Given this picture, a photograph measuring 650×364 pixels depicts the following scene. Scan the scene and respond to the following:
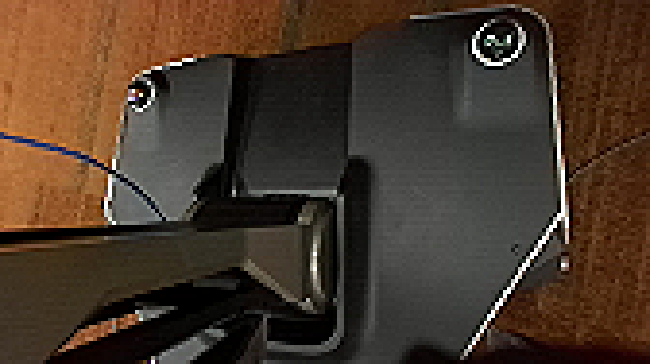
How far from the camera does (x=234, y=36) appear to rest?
0.859 m

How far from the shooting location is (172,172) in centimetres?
54.1

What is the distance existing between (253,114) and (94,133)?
0.755 meters

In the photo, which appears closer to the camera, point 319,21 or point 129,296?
point 129,296

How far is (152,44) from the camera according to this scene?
965 mm

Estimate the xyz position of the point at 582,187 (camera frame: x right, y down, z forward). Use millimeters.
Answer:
(452, 10, 613)

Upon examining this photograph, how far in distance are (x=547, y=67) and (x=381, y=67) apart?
0.184m

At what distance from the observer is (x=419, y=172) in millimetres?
411

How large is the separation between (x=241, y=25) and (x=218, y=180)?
517 millimetres

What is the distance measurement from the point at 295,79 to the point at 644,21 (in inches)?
23.41

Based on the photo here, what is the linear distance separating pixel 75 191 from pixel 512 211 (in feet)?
3.847

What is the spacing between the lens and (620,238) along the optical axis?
591 mm

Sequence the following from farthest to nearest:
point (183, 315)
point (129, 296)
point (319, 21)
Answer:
point (319, 21) > point (183, 315) > point (129, 296)

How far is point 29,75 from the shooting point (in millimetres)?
1173

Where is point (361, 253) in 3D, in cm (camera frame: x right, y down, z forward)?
(4.4, 8.4, 40.9)

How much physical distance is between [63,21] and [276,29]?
79.8 cm

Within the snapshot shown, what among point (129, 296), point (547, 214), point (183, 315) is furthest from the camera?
point (547, 214)

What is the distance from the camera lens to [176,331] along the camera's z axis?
0.254 m

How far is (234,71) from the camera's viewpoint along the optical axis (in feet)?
1.764

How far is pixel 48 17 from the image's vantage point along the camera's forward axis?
45.17 inches

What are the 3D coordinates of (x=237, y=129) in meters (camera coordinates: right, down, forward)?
(-0.132, -0.080, 0.536)

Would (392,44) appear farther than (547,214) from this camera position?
Yes

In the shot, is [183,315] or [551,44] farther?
[551,44]
